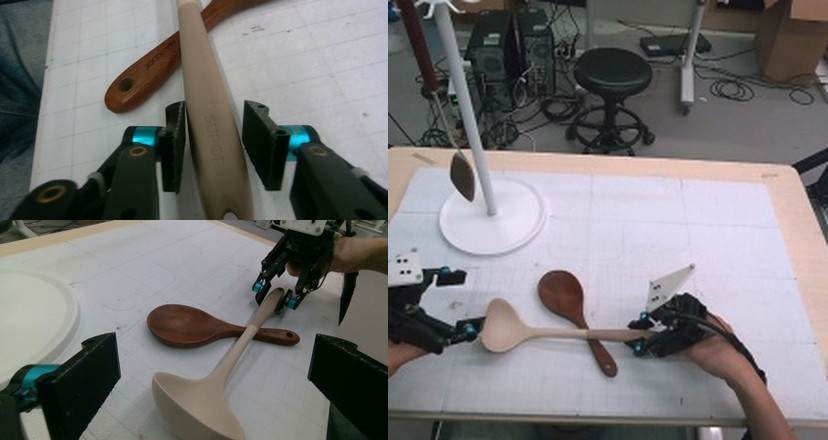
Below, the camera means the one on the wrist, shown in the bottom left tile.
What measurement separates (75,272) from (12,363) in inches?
7.14

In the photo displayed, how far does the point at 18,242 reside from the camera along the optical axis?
1.207 feet

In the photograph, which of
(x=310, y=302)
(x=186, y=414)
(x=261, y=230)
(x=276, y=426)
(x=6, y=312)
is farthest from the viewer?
(x=261, y=230)

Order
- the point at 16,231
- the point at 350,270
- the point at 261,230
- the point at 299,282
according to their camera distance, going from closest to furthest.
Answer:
the point at 299,282
the point at 350,270
the point at 16,231
the point at 261,230

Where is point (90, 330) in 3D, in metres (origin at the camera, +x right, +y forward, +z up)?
(-0.128, 0.244, -0.001)

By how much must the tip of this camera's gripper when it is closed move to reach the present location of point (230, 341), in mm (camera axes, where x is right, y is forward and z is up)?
(39, 158, -8)

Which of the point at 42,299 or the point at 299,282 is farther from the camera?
the point at 299,282

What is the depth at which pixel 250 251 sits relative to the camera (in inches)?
19.87

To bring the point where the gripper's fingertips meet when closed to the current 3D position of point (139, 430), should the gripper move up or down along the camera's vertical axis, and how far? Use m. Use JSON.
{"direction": "down", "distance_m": 0.082}

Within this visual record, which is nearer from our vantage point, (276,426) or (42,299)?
(276,426)

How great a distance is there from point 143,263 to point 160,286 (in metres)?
0.078

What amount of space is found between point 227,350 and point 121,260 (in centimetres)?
26.0

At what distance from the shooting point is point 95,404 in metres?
0.073

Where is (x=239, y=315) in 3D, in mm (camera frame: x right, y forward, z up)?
(71, 315, 22)

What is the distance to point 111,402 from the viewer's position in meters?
0.188

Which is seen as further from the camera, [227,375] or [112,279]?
[112,279]

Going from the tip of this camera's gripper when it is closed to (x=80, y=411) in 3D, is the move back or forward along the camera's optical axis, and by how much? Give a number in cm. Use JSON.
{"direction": "back", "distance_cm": 4.9}

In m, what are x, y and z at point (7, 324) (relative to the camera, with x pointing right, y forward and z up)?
(-0.206, 0.218, 0.006)

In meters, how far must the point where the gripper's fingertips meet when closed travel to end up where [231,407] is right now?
0.121

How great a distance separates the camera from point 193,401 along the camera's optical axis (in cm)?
18.6

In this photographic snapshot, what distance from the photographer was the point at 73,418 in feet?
0.202

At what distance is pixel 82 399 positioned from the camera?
66 mm

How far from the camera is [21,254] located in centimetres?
33.0

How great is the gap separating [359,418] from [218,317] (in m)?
0.240

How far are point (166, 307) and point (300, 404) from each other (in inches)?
8.02

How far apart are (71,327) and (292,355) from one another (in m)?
0.285

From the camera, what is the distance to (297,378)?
248 mm
